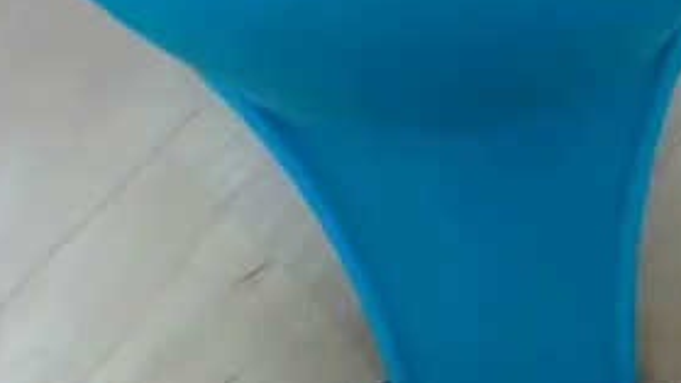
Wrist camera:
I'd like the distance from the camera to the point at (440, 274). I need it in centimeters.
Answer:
9.3
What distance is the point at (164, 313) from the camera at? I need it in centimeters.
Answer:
10.7
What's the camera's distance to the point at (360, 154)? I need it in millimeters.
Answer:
92
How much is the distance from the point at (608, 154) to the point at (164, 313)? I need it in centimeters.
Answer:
6.0
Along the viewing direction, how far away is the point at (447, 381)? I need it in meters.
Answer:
0.095
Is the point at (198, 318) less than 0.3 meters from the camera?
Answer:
Yes.
